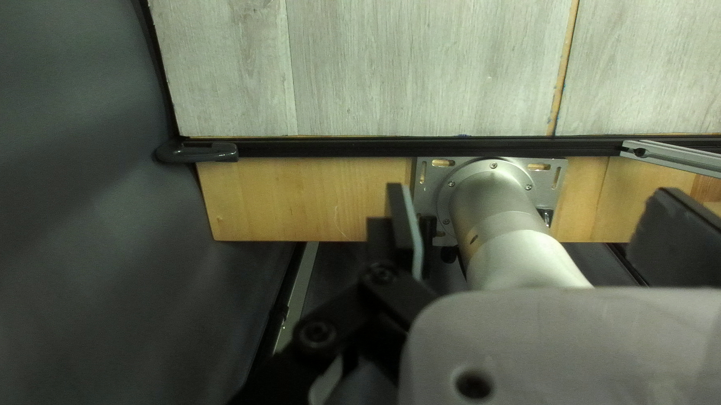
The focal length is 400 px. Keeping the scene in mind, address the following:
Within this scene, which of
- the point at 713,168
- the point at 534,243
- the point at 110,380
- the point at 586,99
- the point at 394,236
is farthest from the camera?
the point at 586,99

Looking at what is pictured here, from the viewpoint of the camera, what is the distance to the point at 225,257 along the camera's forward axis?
59.5cm

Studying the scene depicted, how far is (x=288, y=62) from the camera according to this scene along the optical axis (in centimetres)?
46.2

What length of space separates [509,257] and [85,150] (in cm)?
40.3

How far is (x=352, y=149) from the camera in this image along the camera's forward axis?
19.33 inches

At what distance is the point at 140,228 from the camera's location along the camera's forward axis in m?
0.44

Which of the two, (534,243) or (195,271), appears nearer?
(534,243)

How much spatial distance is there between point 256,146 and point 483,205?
0.28 m

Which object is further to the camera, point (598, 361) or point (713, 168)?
point (713, 168)

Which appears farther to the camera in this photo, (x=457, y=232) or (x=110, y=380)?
(x=457, y=232)

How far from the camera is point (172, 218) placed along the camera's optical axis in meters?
0.49

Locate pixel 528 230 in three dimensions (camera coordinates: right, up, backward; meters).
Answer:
(0.154, -0.024, -0.364)

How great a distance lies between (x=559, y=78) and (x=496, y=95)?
0.07 m

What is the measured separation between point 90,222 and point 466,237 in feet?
1.22

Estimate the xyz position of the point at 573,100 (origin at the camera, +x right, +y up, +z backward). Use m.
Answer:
(0.249, 0.119, -0.464)

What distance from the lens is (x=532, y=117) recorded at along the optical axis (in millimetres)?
475

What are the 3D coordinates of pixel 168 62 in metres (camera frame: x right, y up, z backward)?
(-0.219, 0.164, -0.471)

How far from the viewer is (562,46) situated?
0.44 m

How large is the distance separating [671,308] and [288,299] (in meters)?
0.71

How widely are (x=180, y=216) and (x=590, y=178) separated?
0.52m

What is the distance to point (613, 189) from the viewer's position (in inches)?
20.15

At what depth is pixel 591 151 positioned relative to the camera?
472mm

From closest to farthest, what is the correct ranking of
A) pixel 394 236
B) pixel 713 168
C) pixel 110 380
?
pixel 394 236
pixel 110 380
pixel 713 168
